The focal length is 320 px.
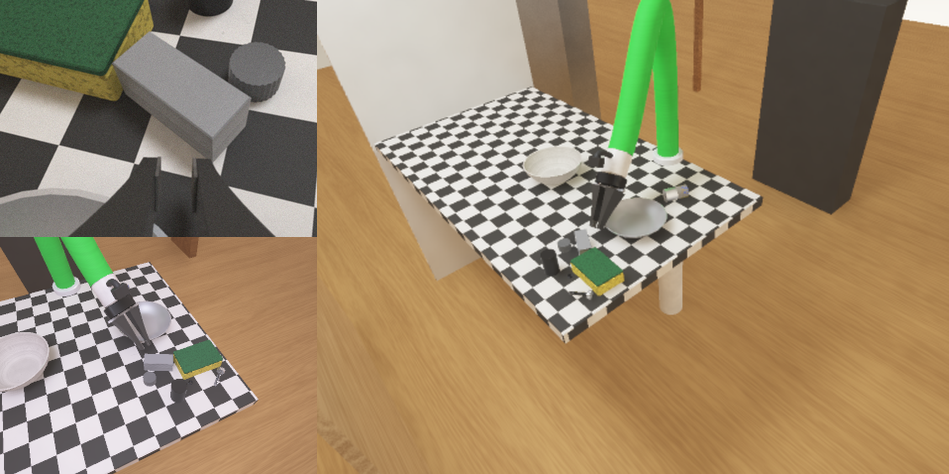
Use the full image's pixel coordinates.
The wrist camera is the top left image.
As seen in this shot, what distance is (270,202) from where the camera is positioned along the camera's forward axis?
0.159 m

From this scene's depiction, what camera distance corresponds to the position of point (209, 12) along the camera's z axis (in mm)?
220

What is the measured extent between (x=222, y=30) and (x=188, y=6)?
34mm

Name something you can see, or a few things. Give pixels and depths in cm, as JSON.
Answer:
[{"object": "cap", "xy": [256, 70], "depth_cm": 17.6}, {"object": "block", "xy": [182, 95], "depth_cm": 15.8}, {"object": "sponge", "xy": [58, 40], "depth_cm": 18.7}]

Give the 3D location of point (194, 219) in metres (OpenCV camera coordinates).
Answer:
(0.018, 0.052, 0.161)

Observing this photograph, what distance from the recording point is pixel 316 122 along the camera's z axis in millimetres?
175

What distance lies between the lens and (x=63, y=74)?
0.192 metres

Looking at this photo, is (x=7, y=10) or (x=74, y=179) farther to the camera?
(x=7, y=10)

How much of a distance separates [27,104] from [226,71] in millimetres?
131

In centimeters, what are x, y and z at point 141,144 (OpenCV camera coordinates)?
(-1.0, 1.5, 18.5)

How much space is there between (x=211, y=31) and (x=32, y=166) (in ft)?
0.475

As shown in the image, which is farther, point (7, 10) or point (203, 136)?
point (7, 10)

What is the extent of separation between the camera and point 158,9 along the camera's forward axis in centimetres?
23.5

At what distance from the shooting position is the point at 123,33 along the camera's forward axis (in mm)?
185

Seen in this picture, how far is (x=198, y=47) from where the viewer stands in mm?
213

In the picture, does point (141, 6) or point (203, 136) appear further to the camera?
point (141, 6)

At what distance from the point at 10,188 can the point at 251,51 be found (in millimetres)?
159

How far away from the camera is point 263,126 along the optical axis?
0.179 meters
